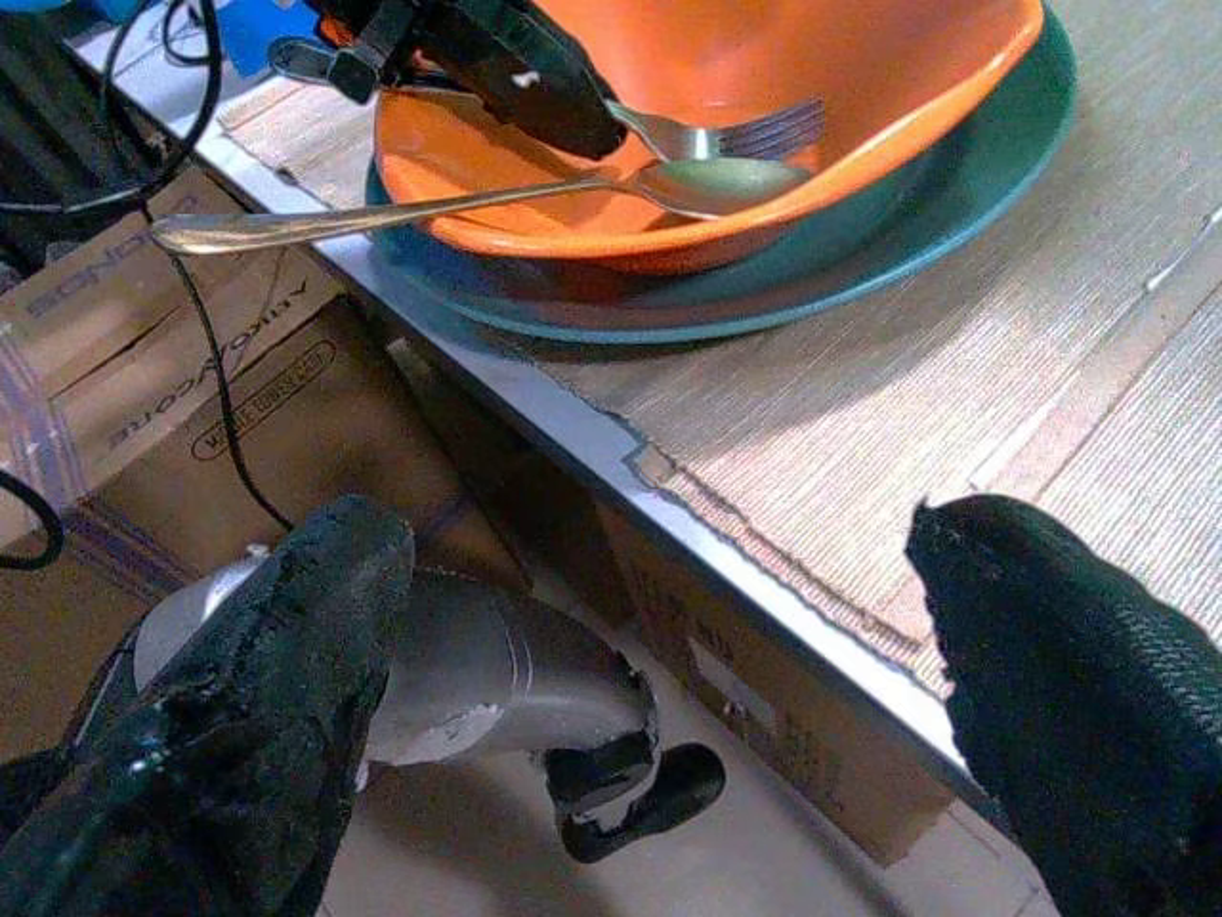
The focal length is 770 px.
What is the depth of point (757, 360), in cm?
22.6
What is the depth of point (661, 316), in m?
0.217
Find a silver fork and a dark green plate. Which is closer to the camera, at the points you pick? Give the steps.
Silver fork: at (791, 128), depth ≈ 25.7 cm
Dark green plate: at (936, 201), depth ≈ 21.9 cm
Compare the depths: 21.9 < 25.7
Closer: dark green plate
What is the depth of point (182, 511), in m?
0.648
